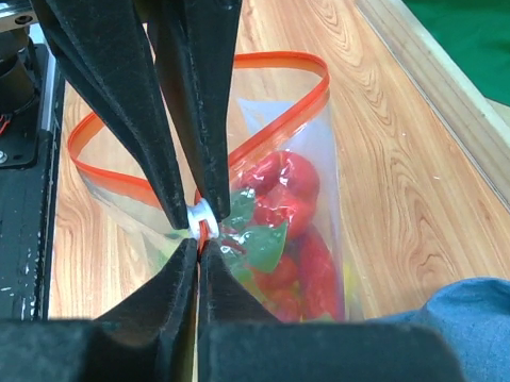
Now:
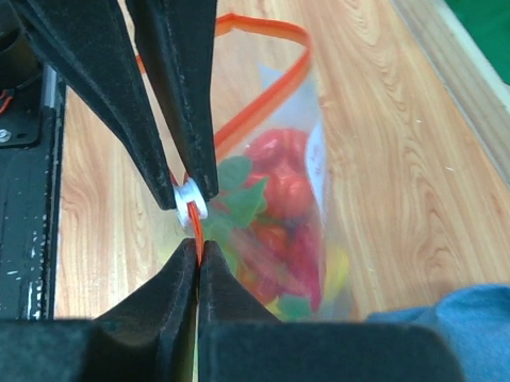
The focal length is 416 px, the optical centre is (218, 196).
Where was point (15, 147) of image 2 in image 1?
[11, 168]
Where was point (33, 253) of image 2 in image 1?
[27, 270]
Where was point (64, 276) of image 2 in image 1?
[57, 291]
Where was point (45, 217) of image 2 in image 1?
[39, 234]
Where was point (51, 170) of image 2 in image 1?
[47, 190]
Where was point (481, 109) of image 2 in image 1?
[463, 119]
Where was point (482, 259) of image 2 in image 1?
[474, 263]
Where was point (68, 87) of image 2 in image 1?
[64, 112]
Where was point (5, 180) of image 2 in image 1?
[1, 199]
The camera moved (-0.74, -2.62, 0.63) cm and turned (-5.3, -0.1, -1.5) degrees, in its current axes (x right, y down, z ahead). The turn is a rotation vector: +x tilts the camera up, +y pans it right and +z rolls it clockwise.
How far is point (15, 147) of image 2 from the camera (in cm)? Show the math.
In image 1: (11, 168)
Lens distortion: small
With the camera's turn undone = (11, 168) rotated by (5.3, 0.1, 1.5) degrees = (11, 124)
Disparity in y = 124 - 147 = -23 px
Pixels from centre = 124 - 196 = -72 px
Depth = (focal length * move down - pixels from centre * move ahead) / disparity = (416 * (-2.62) - (-72) * 0.63) / (-23) = (-1089.92 - (-45.36)) / (-23) = -1044.56 / (-23) = 45.4 cm
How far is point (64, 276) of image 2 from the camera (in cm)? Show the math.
In image 1: (57, 291)
Lens distortion: small
With the camera's turn undone = (57, 291) rotated by (5.3, 0.1, 1.5) degrees = (59, 247)
Disparity in y = 247 - 276 = -29 px
Pixels from centre = 247 - 196 = 51 px
Depth = (focal length * move down - pixels from centre * move ahead) / disparity = (416 * (-2.62) - 51 * 0.63) / (-29) = (-1089.92 - 32.13) / (-29) = -1122.05 / (-29) = 38.7 cm
